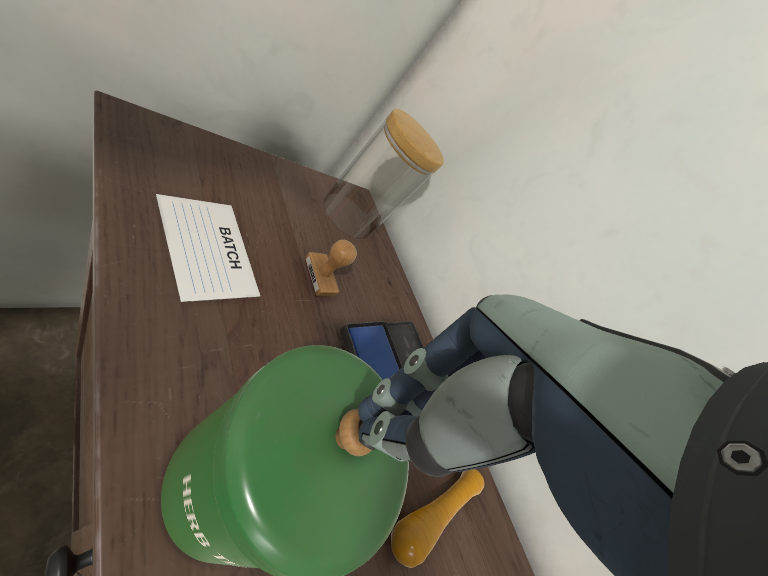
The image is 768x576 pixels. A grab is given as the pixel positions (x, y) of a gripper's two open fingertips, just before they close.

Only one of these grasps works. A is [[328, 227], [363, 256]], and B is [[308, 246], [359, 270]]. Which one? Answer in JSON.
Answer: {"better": "B", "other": "misses"}

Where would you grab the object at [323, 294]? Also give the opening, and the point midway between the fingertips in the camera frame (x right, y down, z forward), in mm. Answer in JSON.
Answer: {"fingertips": [[326, 238], [345, 285]], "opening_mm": 70, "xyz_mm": [-60, -34, 382]}

